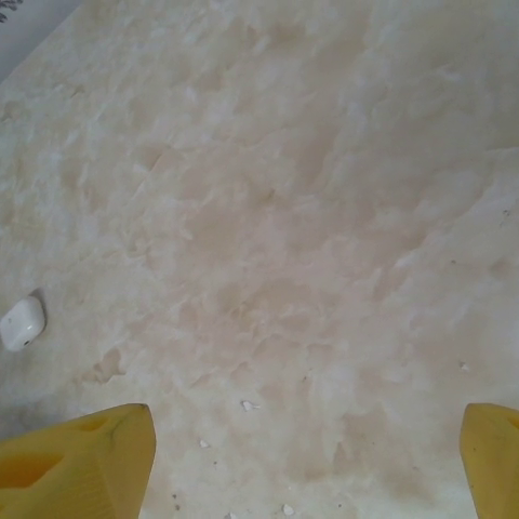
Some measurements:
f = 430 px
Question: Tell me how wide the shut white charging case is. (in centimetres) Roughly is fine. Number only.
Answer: 6

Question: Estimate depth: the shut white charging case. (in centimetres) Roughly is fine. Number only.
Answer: 43

